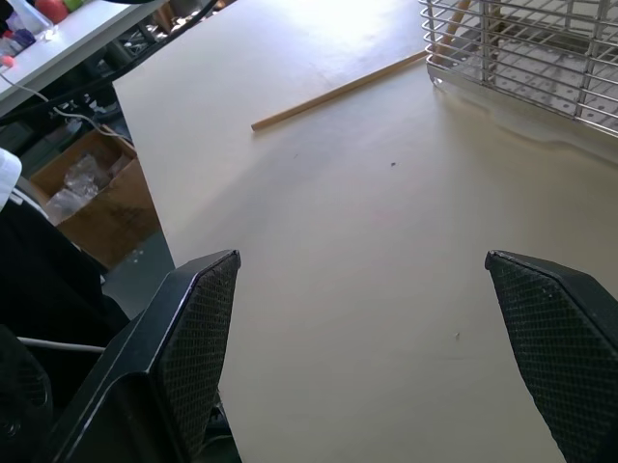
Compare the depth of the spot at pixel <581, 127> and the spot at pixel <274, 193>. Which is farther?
the spot at pixel <274, 193>
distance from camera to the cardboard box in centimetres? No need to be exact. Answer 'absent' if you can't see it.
122 centimetres
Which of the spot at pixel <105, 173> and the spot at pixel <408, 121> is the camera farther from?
the spot at pixel <105, 173>
